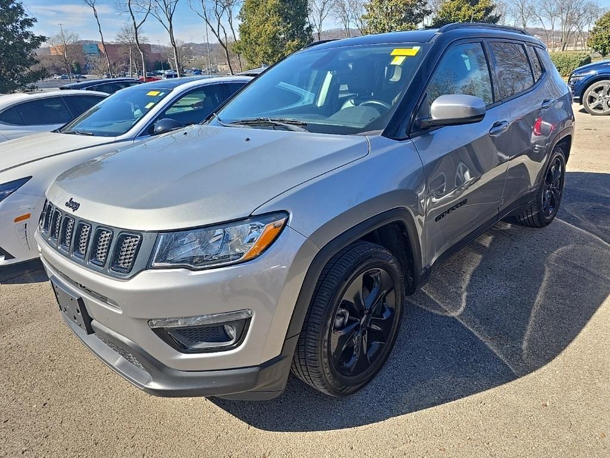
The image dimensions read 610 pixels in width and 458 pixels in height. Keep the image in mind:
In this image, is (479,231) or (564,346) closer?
(564,346)

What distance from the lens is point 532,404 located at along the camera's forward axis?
2207 millimetres

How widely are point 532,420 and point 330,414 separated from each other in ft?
3.15

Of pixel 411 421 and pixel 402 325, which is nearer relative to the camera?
pixel 411 421

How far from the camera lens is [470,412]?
218cm

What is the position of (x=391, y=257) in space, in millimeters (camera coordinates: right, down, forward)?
(446, 150, 2293)

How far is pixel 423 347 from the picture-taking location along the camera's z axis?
2691 millimetres

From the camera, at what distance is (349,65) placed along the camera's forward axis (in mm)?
3018

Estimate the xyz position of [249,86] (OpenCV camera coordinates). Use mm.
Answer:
(-439, -1119, 3486)

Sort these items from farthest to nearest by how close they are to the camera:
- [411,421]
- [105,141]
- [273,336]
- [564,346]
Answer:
[105,141], [564,346], [411,421], [273,336]

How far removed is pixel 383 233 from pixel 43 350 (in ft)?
7.48

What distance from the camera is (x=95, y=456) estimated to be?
6.66 feet

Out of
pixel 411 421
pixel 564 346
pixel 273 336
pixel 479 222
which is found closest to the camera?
pixel 273 336

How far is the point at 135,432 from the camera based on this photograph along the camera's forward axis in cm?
216

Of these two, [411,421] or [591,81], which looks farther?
[591,81]

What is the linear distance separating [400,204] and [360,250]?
0.35 m

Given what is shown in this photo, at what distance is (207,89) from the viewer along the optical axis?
5.55 meters

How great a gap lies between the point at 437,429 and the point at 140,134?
4.00 metres

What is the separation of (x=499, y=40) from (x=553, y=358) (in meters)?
2.40

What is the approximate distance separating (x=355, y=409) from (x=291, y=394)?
1.18 ft

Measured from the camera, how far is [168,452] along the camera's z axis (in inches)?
80.3

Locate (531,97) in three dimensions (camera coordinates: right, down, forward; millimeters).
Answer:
(1877, -1090, 3676)

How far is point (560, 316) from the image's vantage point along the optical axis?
293 cm
